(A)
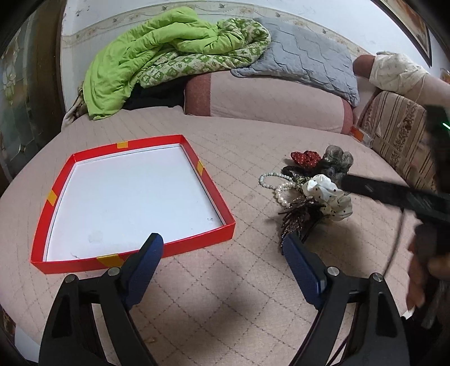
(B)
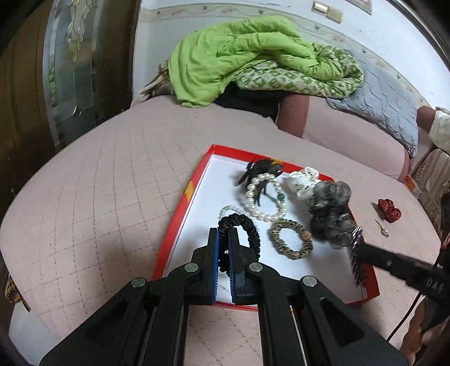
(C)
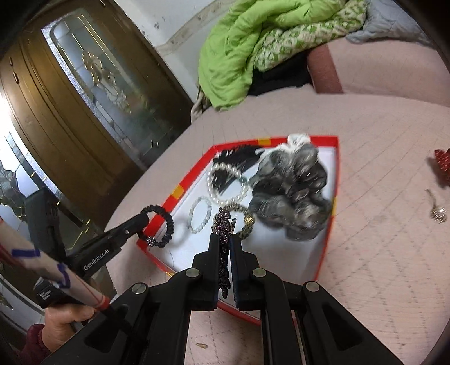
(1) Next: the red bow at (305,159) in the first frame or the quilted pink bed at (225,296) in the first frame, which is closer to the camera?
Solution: the quilted pink bed
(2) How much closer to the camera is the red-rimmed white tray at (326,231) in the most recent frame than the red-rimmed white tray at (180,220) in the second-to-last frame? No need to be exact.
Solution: 4 cm
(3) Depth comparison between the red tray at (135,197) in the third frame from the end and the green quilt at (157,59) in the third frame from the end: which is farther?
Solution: the green quilt
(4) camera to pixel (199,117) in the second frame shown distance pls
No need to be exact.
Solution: 50 cm
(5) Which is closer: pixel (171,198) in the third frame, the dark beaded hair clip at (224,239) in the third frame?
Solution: the dark beaded hair clip at (224,239) in the third frame
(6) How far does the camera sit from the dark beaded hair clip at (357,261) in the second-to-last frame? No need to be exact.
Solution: 12 cm
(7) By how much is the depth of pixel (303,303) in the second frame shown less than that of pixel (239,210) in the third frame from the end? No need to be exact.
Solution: 19 cm
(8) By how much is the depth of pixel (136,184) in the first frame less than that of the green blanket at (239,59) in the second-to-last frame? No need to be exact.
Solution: 27 cm
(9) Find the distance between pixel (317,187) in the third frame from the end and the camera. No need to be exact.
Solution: 21 cm
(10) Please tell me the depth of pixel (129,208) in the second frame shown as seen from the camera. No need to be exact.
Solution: 21 cm
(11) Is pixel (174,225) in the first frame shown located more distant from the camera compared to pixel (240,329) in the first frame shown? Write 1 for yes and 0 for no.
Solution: 1
